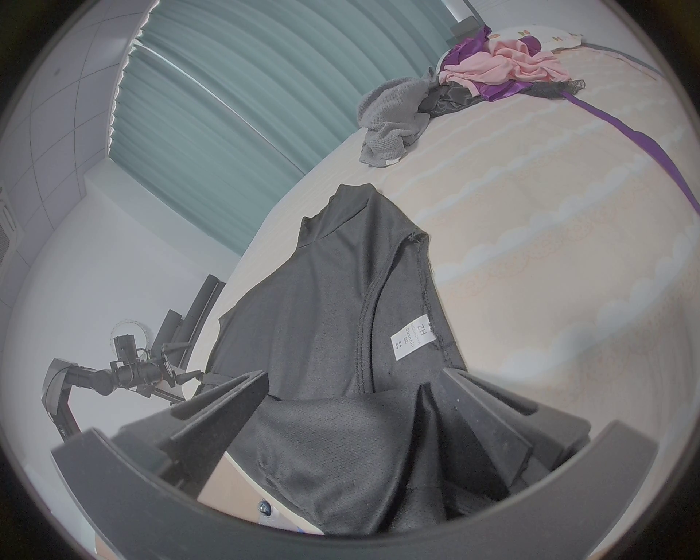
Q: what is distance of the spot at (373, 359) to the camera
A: Around 0.134 metres.
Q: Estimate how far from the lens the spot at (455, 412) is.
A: Around 0.075 metres.
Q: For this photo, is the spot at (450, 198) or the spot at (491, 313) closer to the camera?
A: The spot at (491, 313).
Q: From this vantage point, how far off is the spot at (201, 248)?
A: Around 2.060 metres.
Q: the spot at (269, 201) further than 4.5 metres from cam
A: No.
